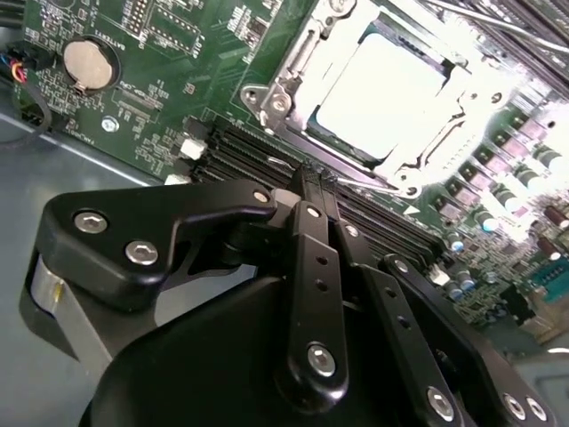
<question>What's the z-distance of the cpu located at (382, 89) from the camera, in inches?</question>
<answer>The cpu located at (382, 89) is at a depth of 5.8 inches.</answer>
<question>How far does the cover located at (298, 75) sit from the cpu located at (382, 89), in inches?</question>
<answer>The actual distance between the cpu located at (382, 89) and the cover located at (298, 75) is close to 1.4 inches.</answer>
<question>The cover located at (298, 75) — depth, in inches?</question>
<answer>From where the picture was taken, the cover located at (298, 75) is about 5.8 inches away.</answer>
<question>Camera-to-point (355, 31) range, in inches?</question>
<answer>The camera is separated from point (355, 31) by 5.4 inches.</answer>
